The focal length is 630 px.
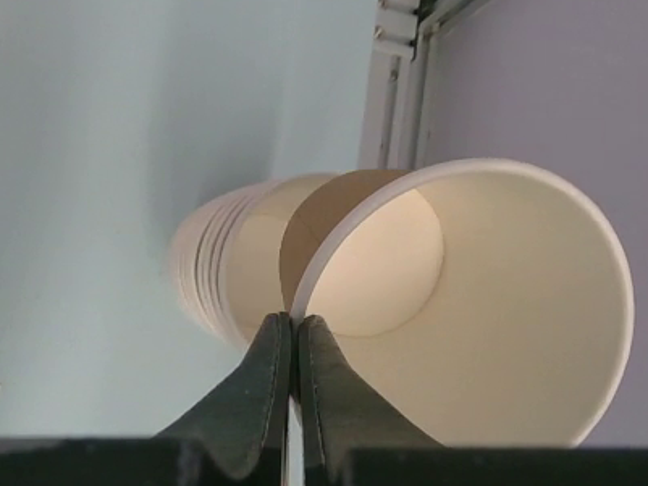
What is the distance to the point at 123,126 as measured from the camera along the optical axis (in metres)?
0.469

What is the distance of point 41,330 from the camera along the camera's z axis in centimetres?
44.0

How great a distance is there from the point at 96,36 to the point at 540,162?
33.4 cm

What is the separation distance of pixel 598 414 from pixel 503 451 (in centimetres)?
14.2

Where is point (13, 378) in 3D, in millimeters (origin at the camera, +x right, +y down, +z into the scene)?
(-218, 95, 433)

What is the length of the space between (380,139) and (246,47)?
141 mm

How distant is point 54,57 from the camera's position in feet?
1.499

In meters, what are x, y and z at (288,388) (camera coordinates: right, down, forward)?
(-0.006, 0.023, 0.101)

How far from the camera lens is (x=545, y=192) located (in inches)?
6.27

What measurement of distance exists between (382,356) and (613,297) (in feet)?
0.258

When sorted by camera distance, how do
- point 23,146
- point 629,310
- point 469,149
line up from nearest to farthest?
point 629,310 → point 23,146 → point 469,149

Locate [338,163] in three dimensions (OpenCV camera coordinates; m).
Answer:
(0.011, -0.065, 0.522)

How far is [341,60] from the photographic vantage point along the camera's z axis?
0.529 metres

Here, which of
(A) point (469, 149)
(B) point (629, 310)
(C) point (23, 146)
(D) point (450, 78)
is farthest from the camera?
(D) point (450, 78)

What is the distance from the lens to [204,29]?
0.494 m

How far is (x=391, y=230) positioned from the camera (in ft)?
0.699

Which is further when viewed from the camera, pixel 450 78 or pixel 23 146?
pixel 450 78

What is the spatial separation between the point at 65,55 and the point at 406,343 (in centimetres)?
37.0

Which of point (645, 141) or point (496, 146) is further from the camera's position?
point (496, 146)

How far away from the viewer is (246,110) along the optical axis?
1.641ft

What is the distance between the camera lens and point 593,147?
383 millimetres

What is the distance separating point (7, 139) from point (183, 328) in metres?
0.186

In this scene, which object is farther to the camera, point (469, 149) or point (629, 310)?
point (469, 149)
